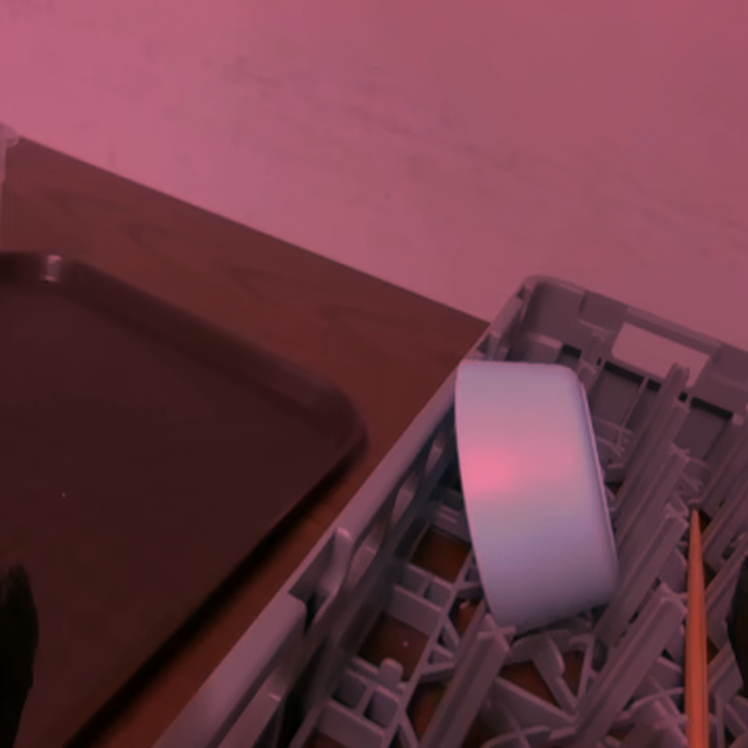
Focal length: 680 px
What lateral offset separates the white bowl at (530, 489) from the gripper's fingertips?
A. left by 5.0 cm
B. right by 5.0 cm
B
